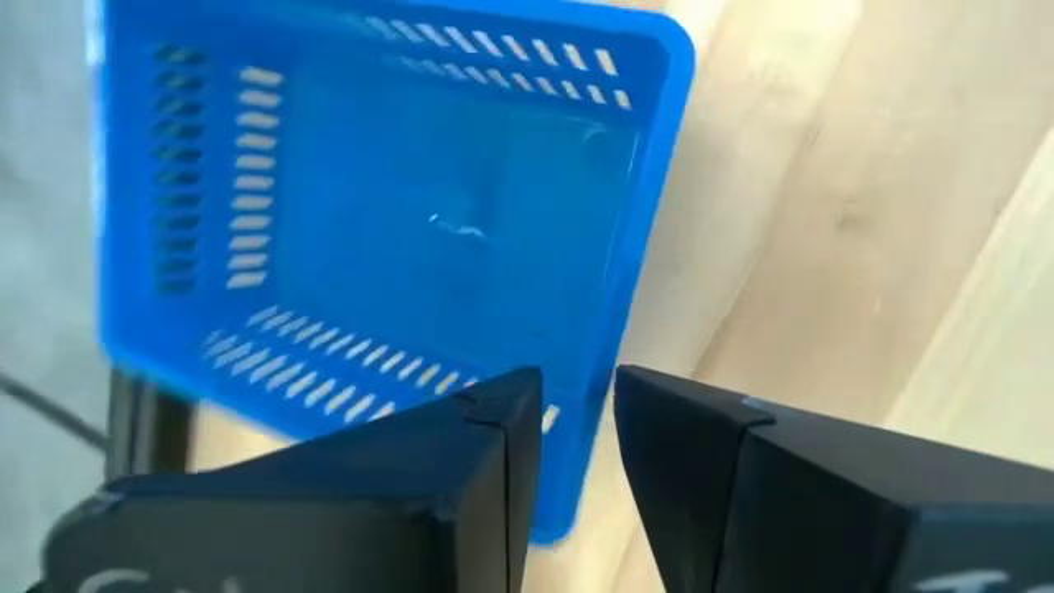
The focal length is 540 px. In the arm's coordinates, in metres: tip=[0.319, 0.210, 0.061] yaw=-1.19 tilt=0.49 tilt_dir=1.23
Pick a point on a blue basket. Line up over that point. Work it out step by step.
Blue basket: pixel (389, 158)
Going straight down, the gripper lands at: (637, 356)
Offset right in the picture ≈ -0.082 m
Offset up in the picture ≈ 0.066 m
Picture right, in the arm's axes = (cos(yaw), sin(yaw)) = (cos(-1.19), sin(-1.19)) = (0.372, -0.928)
Picture up, in the arm's axes = (-sin(yaw), cos(yaw)) = (0.928, 0.372)
Move = offset right · picture right + offset up · picture up = -0.082 · (0.372, -0.928) + 0.066 · (0.928, 0.372) = (0.031, 0.101) m
Goal = tip + move = (0.319, 0.210) + (0.031, 0.101) = (0.350, 0.311) m
Length of the move = √(0.031² + 0.101²) = 0.106 m
Lined up before moving (within 0.02 m)? 0.106 ≥ 0.02, so no
